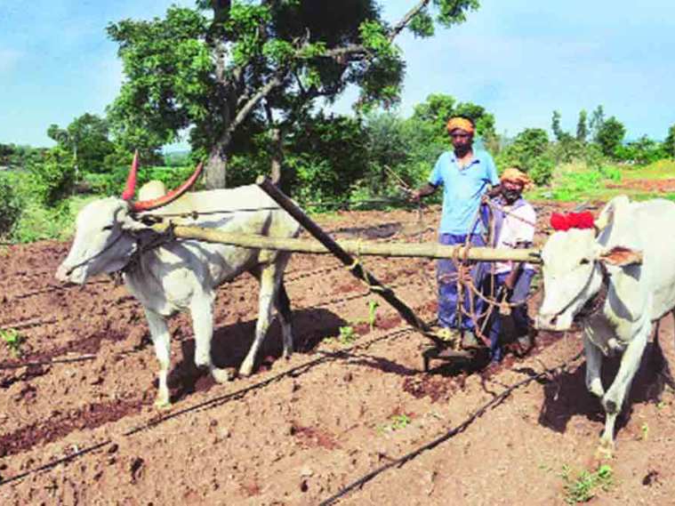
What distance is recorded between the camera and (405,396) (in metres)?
6.15

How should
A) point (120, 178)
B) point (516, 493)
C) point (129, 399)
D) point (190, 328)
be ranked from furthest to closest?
point (120, 178) → point (190, 328) → point (129, 399) → point (516, 493)

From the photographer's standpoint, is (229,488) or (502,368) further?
(502,368)

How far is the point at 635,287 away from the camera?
4692mm

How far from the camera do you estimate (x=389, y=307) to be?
8996 mm

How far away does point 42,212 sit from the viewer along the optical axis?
2200 centimetres

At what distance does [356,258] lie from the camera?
5.18 meters

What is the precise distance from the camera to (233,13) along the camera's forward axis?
18.1 m

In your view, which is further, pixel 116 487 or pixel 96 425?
pixel 96 425

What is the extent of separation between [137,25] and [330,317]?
1385 centimetres

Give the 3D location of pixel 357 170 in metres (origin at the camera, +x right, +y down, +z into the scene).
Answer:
(0.74, -2.95, 23.88)

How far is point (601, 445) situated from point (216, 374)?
3450 millimetres

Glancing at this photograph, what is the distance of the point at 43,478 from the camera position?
4591 millimetres

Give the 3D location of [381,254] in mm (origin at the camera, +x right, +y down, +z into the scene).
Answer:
(329, 13, 5030)

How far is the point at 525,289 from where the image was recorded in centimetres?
651

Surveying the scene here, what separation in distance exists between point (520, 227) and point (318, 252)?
2.08 meters

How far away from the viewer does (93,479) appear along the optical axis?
15.3ft

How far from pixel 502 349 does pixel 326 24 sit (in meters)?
16.6

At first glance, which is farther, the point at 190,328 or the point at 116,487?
the point at 190,328

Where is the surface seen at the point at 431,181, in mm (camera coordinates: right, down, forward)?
(886, -668, 6252)

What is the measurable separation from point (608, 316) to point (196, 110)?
1586cm

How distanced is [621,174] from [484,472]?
39.6m

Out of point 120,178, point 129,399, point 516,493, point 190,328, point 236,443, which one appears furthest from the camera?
point 120,178
